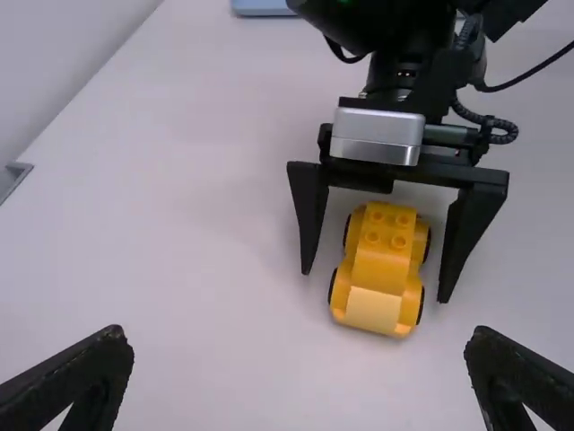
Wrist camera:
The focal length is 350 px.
(1) How far away does the car near <382, 268> sit from the point where this was shot? Answer in a sentence.
Solution: The camera is 8.4in from the car near <382, 268>.
(2) how far left or right do the fingers have to go to be in line with the car near <382, 268>
Tell me briefly.
Solution: Probably 2.1in to the right.
